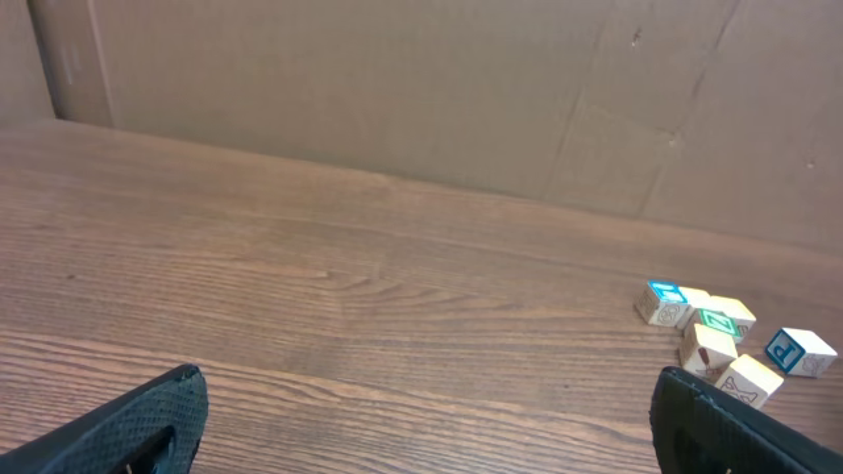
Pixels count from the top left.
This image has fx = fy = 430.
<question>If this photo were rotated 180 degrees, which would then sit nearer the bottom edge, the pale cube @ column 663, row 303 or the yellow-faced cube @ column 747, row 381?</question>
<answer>The pale cube</answer>
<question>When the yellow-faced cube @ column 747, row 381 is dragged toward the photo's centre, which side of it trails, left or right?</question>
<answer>Right</answer>
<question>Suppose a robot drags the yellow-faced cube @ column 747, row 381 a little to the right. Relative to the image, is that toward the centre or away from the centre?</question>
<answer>Away from the centre</answer>
